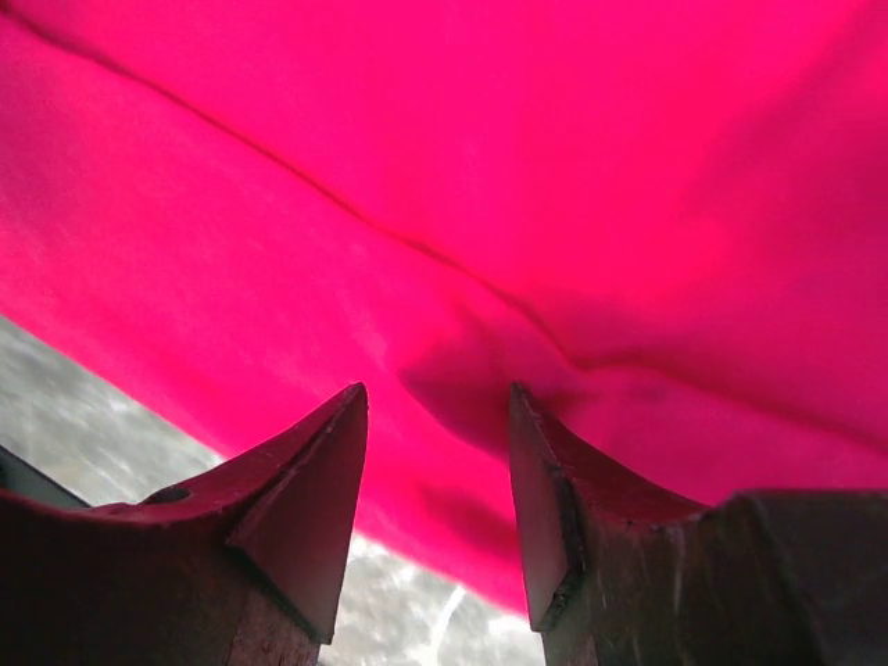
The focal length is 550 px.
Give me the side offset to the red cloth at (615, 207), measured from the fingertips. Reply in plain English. Measured left/right from the fingertips, the red cloth sits 0.039 metres to the right.
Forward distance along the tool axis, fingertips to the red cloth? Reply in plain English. Depth-wise, along the approach, the red cloth lies in front of the fingers by 0.013 metres.
